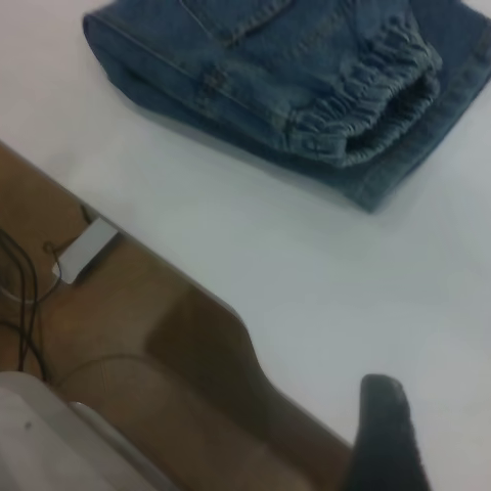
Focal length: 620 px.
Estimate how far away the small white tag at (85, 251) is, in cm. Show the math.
Actual size ≈ 6.2 cm
Edge pixels: (73, 240), (94, 259)
Size in the image = √((94 - 73)² + (259 - 240)²) = 28 px
Depth = focal length × actual size / size in the image = 620 × 6.2 / 28 = 137.3 cm
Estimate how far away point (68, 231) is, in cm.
137.2
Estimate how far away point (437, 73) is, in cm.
43.3
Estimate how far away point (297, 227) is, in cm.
43.4
